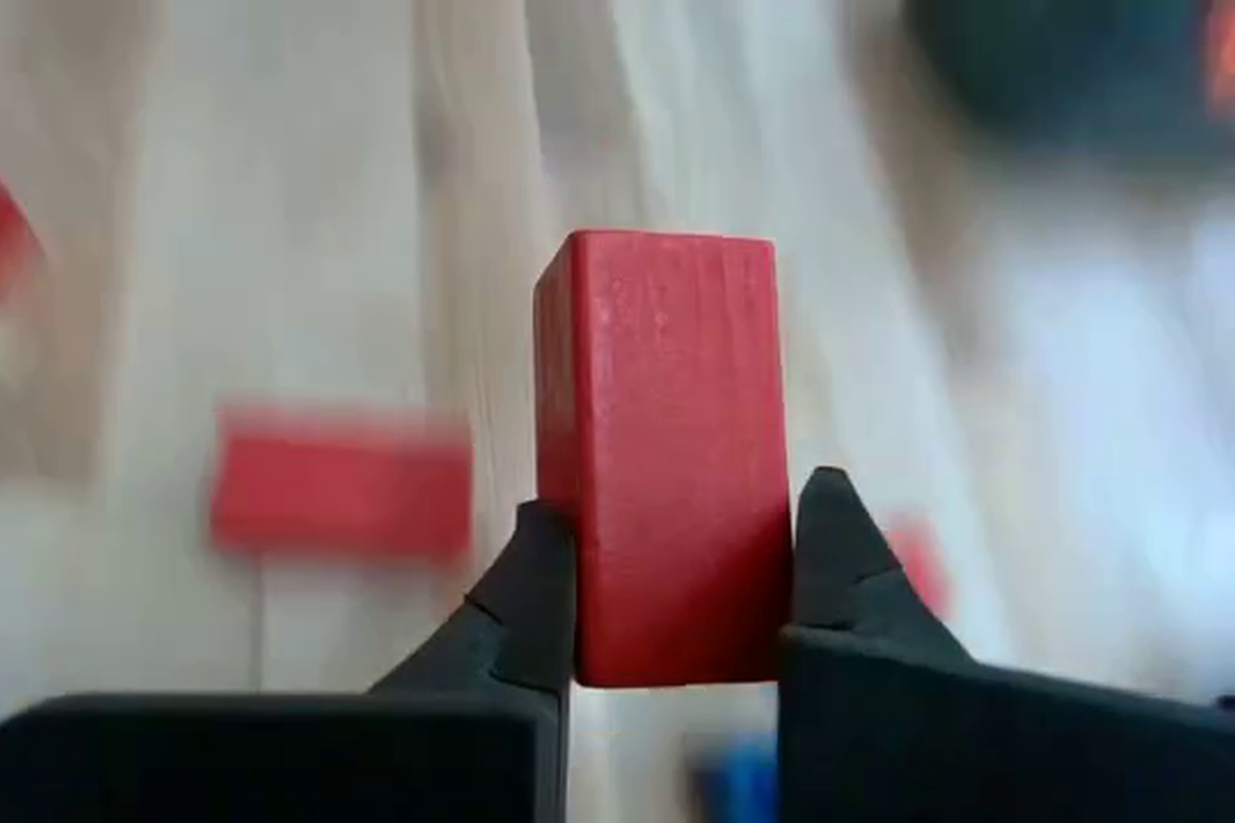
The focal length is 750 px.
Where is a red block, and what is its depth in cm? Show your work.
Pixel: (664, 446)
Edge pixels: (656, 235), (668, 685)
Size in pixels = √((668 - 656)² + (685 - 235)²) = 450 px
True size ≈ 5.9 cm
Depth = focal length · true size / size in pixels = 750 · 5.9 / 450 = 9.8 cm
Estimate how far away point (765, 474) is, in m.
0.101
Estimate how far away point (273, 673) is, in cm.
18.3
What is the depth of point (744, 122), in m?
0.279
